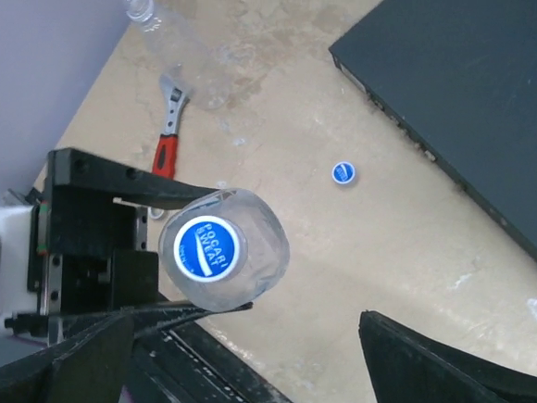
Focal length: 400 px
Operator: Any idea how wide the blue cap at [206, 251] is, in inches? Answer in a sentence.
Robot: The blue cap at [206, 251] is roughly 1.2 in across.
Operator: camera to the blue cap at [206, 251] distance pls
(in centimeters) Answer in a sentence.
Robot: From where the picture was taken, the blue cap at [206, 251] is about 17.6 cm away.
